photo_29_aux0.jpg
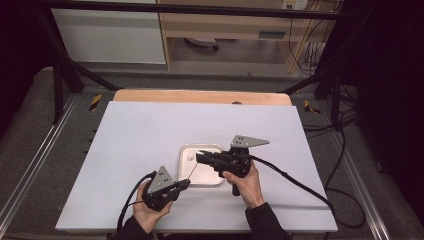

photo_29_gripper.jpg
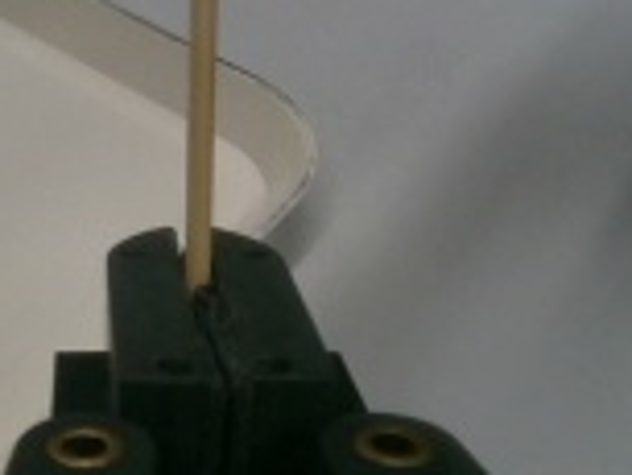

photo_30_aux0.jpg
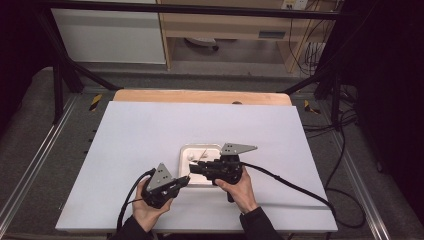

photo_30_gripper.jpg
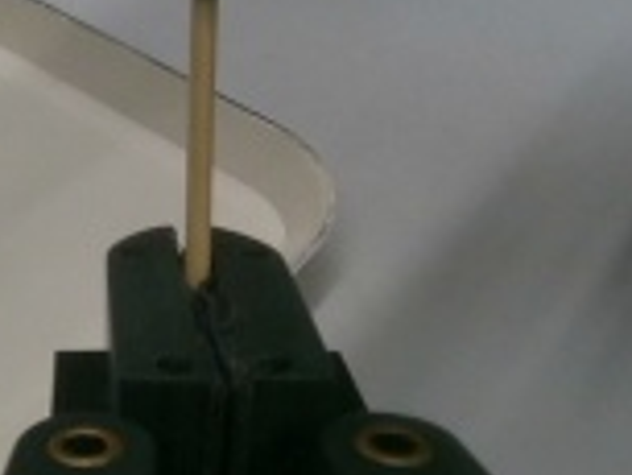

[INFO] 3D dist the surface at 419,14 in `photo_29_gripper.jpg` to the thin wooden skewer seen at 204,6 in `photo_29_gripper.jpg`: 20.7 centimeters
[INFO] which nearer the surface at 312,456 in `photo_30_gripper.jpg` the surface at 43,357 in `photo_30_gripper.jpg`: The surface at 312,456 in `photo_30_gripper.jpg`
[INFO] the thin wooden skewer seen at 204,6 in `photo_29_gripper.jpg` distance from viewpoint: 10.0 centimeters
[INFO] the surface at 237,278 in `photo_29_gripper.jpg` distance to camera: 9.5 centimeters
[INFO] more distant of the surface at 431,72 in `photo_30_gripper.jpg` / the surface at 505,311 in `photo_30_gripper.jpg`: The surface at 431,72 in `photo_30_gripper.jpg`
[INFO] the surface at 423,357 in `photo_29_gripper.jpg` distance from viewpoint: 20.5 centimeters
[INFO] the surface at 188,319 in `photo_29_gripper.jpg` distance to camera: 8.8 centimeters
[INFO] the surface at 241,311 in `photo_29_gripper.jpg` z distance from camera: 8.9 centimeters
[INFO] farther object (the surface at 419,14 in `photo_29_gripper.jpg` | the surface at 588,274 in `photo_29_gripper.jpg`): The surface at 419,14 in `photo_29_gripper.jpg`
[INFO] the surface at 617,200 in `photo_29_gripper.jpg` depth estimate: 25.3 centimeters
